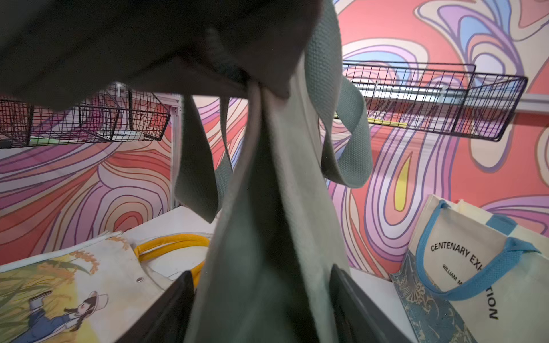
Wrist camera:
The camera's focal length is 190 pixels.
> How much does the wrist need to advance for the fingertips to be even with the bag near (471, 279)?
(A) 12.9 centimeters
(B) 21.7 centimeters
A
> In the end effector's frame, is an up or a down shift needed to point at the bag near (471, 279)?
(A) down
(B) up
A
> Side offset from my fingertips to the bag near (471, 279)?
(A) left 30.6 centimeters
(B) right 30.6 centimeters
B
